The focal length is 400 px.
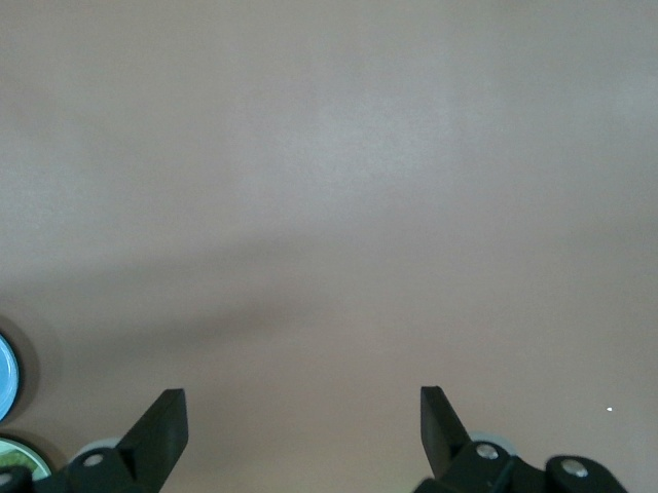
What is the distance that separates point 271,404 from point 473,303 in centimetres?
36.1

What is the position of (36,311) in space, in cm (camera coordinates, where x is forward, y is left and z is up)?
(59.0, 44.2, -9.5)

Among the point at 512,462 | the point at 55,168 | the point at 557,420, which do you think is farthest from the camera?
the point at 557,420

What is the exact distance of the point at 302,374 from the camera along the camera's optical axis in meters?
0.633

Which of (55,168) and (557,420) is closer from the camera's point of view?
(55,168)

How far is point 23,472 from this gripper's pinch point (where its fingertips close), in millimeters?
93

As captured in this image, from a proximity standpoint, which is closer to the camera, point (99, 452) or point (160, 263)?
point (99, 452)

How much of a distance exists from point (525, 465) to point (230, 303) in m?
0.545

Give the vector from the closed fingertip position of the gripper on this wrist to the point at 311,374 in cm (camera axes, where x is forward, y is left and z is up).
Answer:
(47.0, 2.2, -14.2)

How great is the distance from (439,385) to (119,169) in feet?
1.958

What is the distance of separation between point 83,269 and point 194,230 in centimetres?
17.5

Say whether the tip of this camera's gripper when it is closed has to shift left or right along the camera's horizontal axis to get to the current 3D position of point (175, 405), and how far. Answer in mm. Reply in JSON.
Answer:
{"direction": "left", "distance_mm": 44}

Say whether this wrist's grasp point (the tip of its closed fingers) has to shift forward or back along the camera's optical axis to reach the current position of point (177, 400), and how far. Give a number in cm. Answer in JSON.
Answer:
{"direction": "back", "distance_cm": 2.1}

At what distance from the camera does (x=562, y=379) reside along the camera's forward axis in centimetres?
66.7

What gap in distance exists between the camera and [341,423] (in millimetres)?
649

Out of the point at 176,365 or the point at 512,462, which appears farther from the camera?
the point at 176,365

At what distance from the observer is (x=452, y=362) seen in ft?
2.127

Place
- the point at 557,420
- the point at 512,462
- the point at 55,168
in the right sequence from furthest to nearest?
the point at 557,420 > the point at 55,168 > the point at 512,462

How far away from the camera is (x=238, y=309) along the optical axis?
0.611 meters

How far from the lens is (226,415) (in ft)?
2.079

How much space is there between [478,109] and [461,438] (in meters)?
0.578

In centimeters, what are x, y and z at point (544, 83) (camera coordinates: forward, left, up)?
(59.6, -32.2, 24.9)

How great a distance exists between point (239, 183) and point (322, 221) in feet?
0.443

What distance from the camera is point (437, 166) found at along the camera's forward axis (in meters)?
0.602

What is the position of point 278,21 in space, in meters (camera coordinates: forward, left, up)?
(0.559, 0.076, 0.322)

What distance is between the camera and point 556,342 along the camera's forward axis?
0.657 meters

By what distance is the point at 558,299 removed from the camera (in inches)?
25.44
